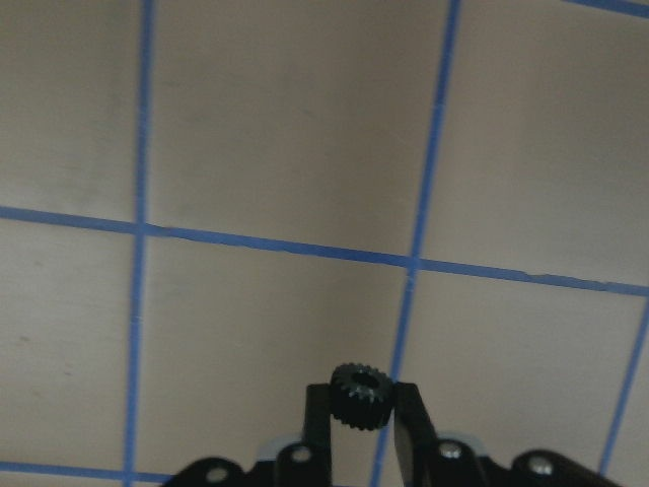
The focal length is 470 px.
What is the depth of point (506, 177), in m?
0.418
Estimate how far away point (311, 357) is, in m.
0.441
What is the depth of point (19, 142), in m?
0.379
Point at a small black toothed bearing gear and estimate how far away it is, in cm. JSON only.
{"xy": [359, 388], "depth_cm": 15.0}
